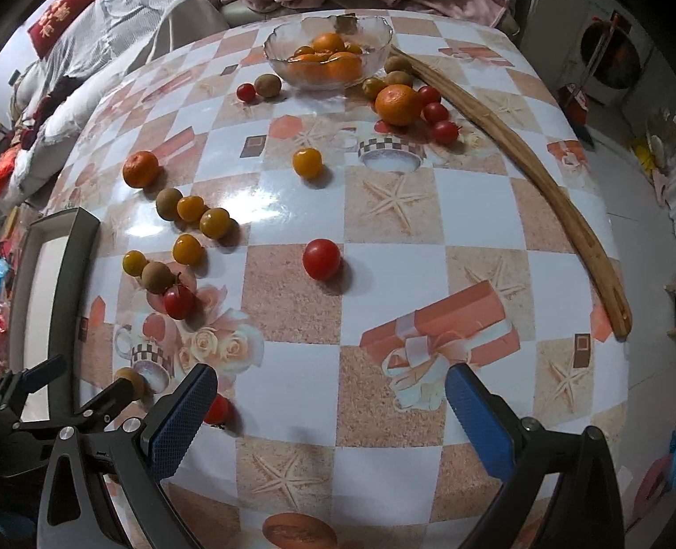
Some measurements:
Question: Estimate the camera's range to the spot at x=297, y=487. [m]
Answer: 0.131m

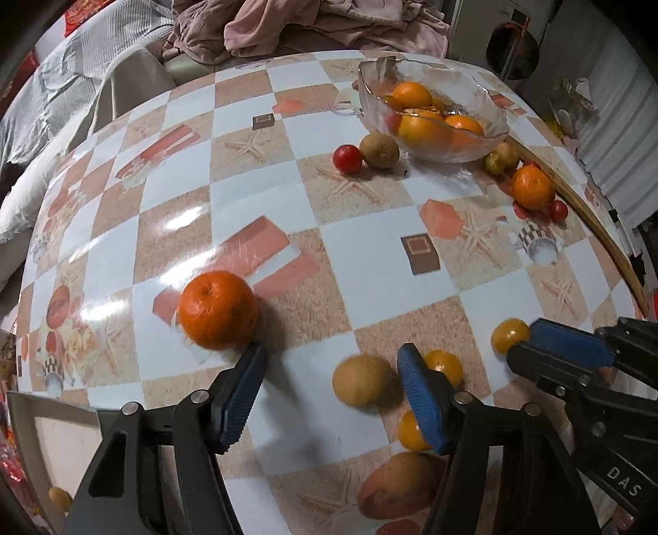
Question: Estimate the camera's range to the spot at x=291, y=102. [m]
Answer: 0.199m

